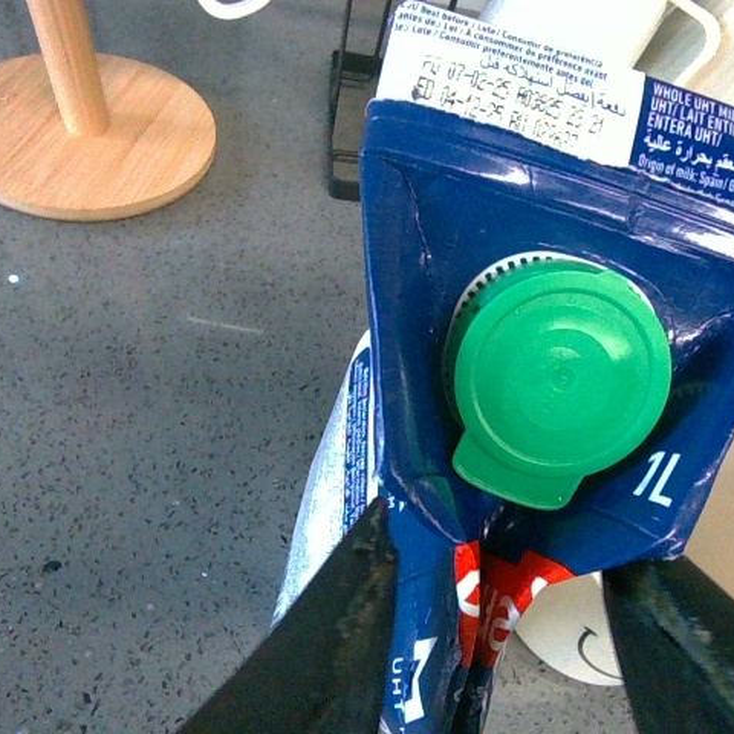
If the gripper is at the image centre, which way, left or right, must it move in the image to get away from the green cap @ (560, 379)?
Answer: left
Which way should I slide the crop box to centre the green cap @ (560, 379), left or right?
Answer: right
